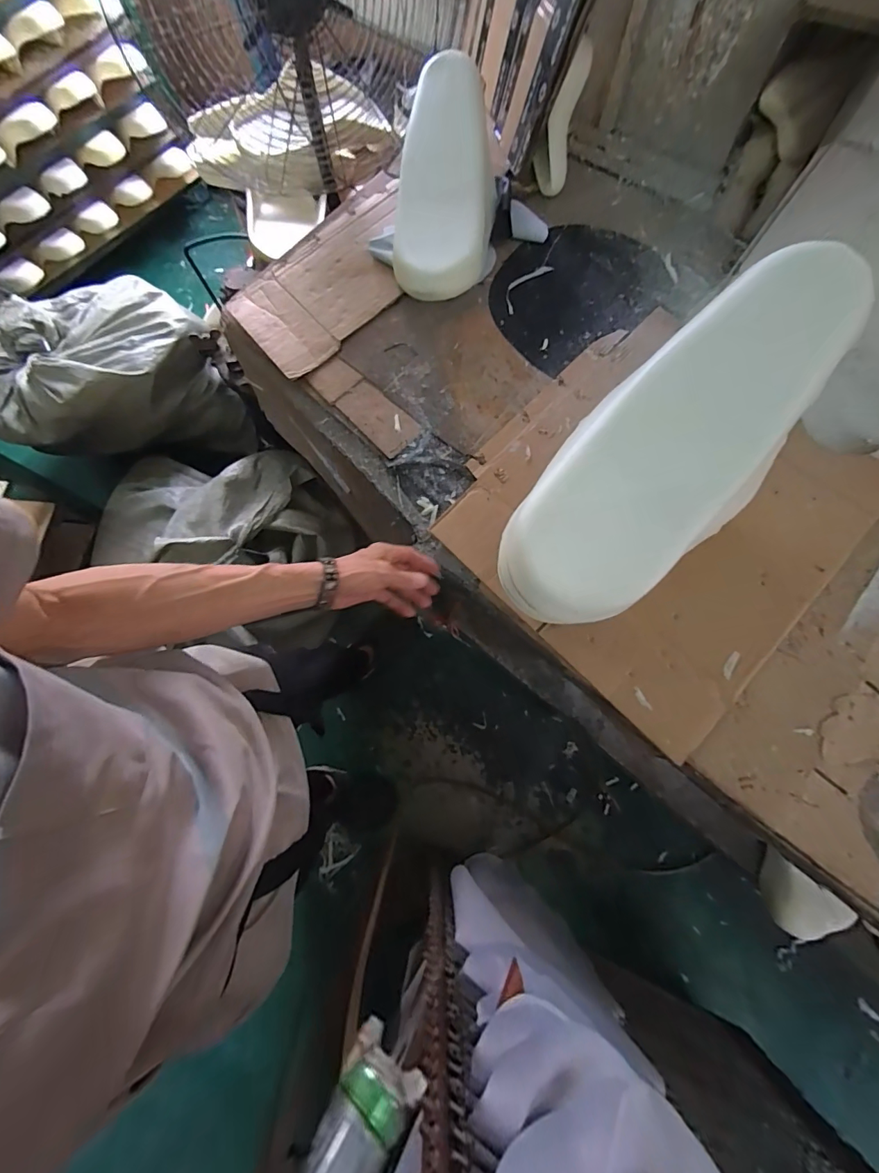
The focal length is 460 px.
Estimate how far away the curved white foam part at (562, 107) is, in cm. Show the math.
Endpoints: (582, 36), (545, 198)
Physical size ≈ 32.9 cm
Size in the image = √((582 − 545)² + (198 − 36)²) = 166 px
Distance = focal length × physical size / size in the image = 460 × 32.9 / 166 = 91.2 cm
